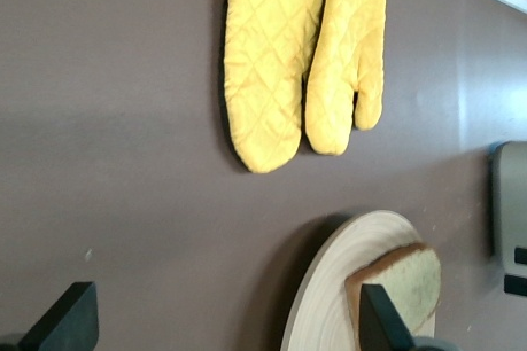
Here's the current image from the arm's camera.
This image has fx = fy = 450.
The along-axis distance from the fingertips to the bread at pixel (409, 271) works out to 349mm.
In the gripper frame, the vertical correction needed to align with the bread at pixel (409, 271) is 122mm down.
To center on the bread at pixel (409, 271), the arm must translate right.
